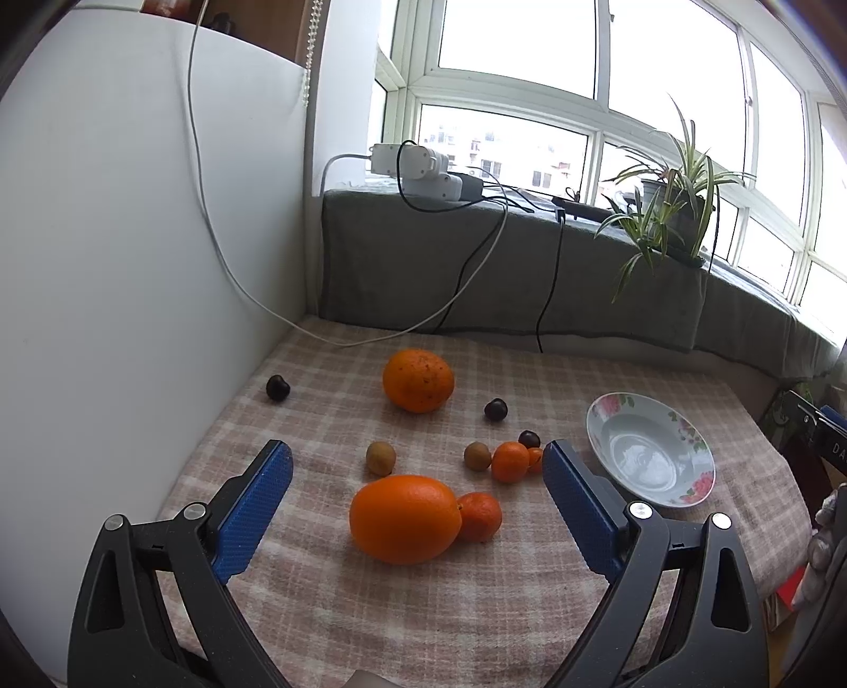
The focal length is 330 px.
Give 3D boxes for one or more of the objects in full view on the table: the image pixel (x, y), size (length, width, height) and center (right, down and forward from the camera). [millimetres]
- large orange fruit: [402, 519]; [69, 47, 60]; [-13, 124, 191] mm
- large orange fruit: [511, 460]; [32, 23, 31]; [75, 107, 265] mm
- brown longan fruit: [477, 456]; [24, 18, 16]; [49, 104, 280] mm

